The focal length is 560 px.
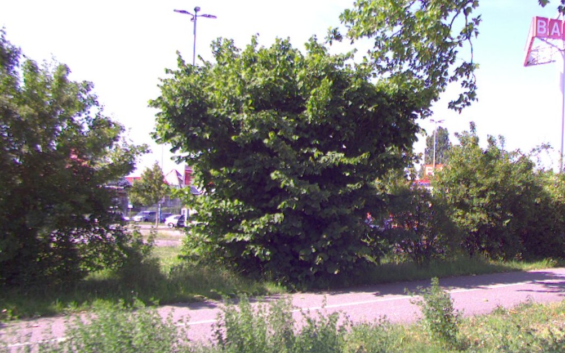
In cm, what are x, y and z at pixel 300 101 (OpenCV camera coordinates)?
(41, -153, 1211)

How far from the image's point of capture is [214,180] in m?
10.9

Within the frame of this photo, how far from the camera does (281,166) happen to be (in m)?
10.7

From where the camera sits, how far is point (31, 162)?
9148 millimetres

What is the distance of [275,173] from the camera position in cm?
997

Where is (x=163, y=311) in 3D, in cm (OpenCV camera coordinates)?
(-176, 194, 846)

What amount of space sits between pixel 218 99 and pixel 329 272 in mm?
3969

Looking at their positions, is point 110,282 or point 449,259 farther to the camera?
point 449,259

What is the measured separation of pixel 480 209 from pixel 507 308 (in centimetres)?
854

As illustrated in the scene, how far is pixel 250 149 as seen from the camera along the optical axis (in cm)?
1177

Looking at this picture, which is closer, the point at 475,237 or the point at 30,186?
the point at 30,186

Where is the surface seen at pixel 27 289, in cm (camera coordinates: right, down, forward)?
(-404, 176, 930)

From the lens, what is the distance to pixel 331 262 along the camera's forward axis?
436 inches

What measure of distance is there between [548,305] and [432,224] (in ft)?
22.5

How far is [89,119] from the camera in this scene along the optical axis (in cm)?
1034

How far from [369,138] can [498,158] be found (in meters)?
6.28

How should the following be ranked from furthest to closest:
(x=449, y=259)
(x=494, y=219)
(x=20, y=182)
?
(x=494, y=219)
(x=449, y=259)
(x=20, y=182)

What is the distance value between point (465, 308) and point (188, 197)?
628 centimetres

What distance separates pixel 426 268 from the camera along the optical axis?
45.8 ft

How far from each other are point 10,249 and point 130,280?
2.03 m

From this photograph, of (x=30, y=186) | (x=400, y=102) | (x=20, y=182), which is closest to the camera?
(x=20, y=182)

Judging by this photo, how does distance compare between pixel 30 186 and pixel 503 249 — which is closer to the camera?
pixel 30 186

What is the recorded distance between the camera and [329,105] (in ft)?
37.4
